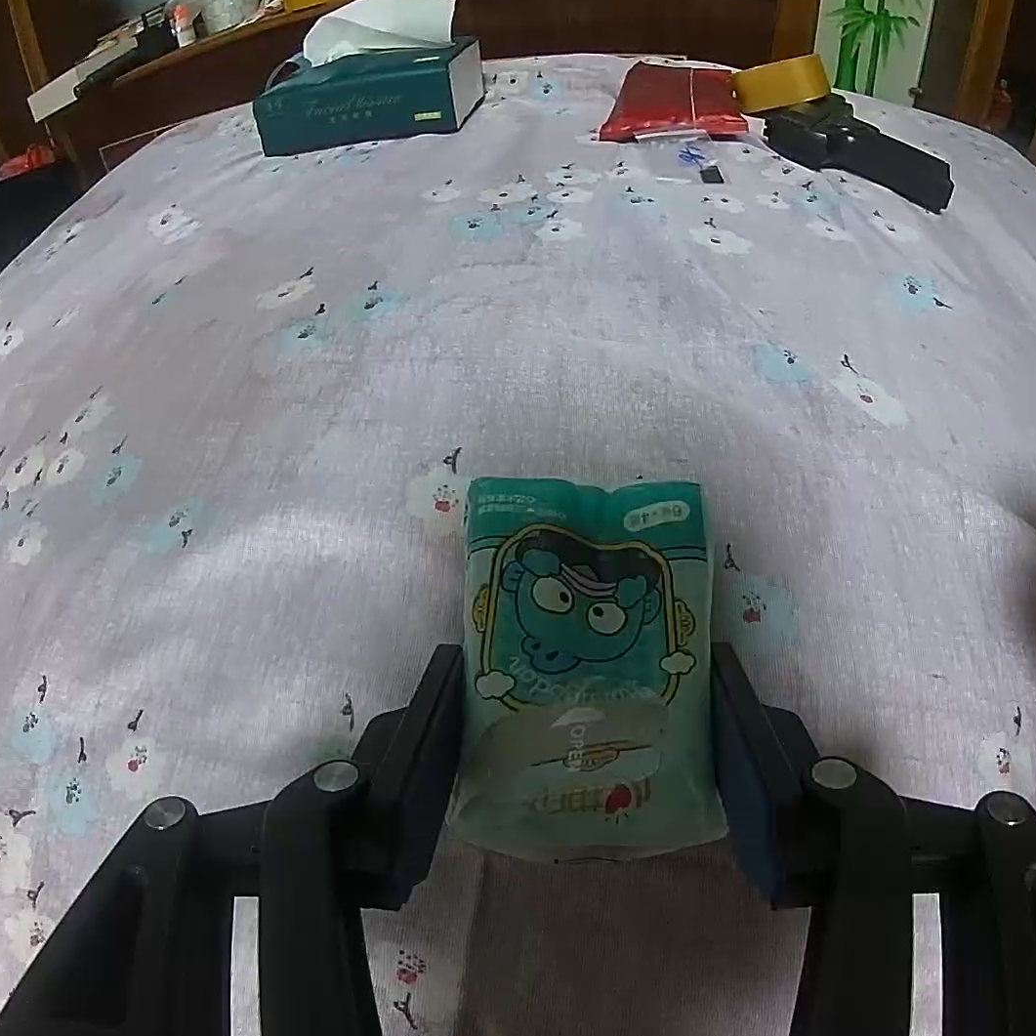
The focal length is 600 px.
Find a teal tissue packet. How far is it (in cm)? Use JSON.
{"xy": [590, 638], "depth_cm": 10.8}
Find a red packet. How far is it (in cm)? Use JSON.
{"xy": [673, 101], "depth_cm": 31.4}
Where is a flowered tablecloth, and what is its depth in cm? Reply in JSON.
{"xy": [492, 325], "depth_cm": 19.8}
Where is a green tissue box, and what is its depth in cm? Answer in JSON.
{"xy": [370, 101], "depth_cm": 29.9}
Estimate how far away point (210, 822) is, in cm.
6.5
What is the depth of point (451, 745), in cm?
9.4
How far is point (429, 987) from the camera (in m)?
0.087
